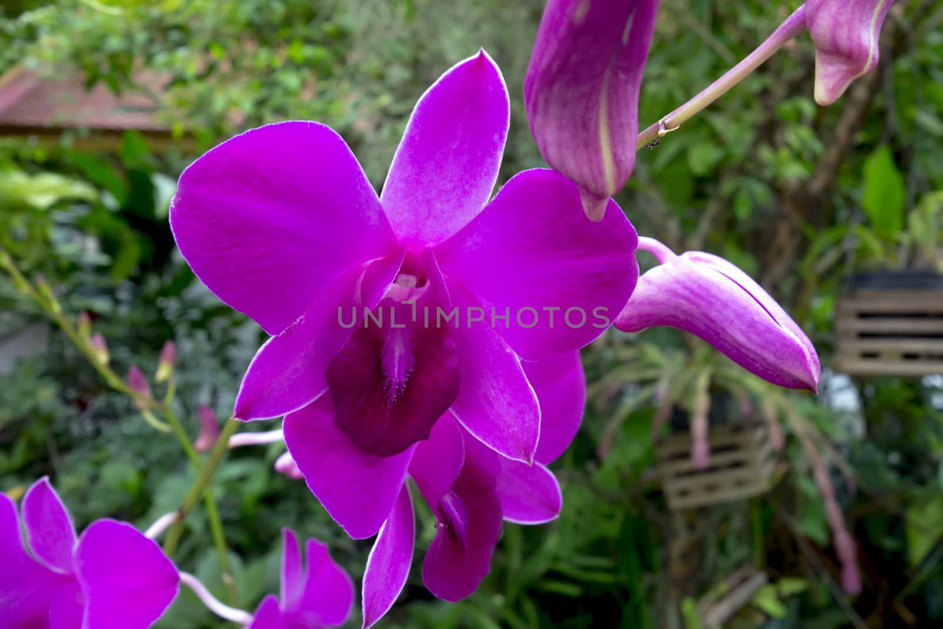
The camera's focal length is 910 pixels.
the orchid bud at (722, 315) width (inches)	0.4
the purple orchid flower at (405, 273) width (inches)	2.7
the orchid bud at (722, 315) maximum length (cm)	2.9
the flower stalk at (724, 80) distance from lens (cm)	12.6
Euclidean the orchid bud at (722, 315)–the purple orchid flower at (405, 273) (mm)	49
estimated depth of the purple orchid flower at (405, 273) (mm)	142
